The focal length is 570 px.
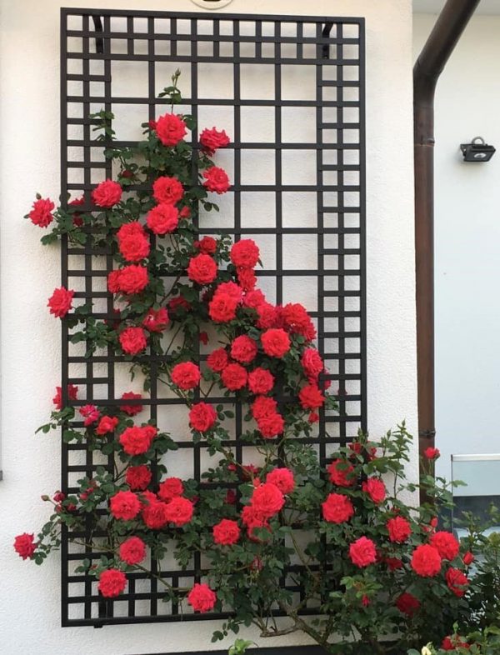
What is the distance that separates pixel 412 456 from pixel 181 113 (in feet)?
5.48

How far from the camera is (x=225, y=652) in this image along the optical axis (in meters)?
2.24

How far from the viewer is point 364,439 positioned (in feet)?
7.11

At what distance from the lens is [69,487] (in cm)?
218

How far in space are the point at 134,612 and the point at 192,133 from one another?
1.86 metres

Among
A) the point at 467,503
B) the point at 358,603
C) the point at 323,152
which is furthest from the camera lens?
the point at 467,503

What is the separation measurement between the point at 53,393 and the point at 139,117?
1130 millimetres

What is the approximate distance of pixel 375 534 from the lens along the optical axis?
2078 millimetres

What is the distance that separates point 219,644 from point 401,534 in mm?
877

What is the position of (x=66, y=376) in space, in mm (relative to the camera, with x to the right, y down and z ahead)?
(-692, 184, 2143)

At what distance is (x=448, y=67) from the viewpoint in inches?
134

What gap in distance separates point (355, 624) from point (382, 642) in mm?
380

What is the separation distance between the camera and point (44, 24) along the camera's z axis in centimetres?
220

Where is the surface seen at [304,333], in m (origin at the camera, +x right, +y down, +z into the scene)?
(0.20, 0.02, 2.10)

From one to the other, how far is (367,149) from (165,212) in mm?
905

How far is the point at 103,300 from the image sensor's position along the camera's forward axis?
7.27 ft

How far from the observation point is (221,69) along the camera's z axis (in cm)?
225

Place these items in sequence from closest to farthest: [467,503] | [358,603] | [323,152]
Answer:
[358,603]
[323,152]
[467,503]

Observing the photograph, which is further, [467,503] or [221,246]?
[467,503]

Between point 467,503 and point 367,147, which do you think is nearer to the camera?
point 367,147

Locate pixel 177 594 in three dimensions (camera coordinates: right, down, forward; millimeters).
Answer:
(-278, 1017, 2164)

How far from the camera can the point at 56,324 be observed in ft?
7.28
